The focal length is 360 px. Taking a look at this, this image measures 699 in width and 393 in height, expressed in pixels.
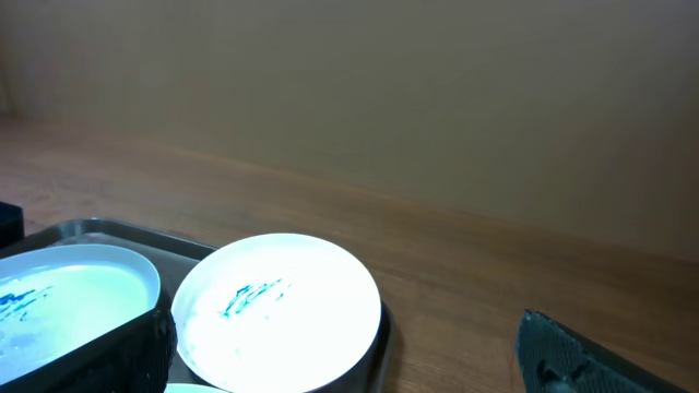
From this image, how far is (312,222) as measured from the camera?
0.518m

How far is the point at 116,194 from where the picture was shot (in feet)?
1.729

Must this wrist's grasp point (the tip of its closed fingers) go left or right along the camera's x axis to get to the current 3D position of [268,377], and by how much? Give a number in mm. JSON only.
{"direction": "left", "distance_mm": 60}

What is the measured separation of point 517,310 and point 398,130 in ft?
1.082

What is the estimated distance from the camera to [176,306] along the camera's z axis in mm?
305

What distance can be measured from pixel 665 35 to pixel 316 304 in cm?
54.8

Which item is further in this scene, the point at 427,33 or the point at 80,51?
the point at 80,51

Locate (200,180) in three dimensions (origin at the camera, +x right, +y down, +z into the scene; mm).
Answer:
(-249, -25, 604)

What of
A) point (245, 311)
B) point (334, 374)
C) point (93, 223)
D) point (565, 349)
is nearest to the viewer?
point (565, 349)

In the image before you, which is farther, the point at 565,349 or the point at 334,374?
the point at 334,374

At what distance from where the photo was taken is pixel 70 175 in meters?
0.567

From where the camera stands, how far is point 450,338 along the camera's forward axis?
342 mm

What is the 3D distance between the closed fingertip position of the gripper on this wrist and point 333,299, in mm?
260

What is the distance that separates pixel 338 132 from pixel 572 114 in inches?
14.33

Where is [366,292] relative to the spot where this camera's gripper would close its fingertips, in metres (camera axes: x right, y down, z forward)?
(0.019, 0.057, 0.242)

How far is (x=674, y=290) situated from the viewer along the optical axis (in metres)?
0.463

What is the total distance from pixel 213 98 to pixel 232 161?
4.82 inches

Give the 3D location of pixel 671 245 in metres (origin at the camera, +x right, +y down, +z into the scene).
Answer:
(0.502, 0.077, 0.543)

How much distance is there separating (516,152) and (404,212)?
0.651 ft

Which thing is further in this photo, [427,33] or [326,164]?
[326,164]

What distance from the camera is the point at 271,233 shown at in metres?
0.480

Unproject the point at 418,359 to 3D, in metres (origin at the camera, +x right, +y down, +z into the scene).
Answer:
(0.065, 0.147, 0.316)

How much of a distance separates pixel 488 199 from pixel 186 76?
0.598m

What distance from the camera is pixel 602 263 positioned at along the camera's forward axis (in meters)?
0.505

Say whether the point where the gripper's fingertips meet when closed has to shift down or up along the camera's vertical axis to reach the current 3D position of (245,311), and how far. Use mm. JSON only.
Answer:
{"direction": "down", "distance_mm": 72}

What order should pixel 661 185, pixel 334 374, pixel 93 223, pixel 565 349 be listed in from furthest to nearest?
1. pixel 661 185
2. pixel 93 223
3. pixel 334 374
4. pixel 565 349

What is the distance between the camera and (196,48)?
0.643m
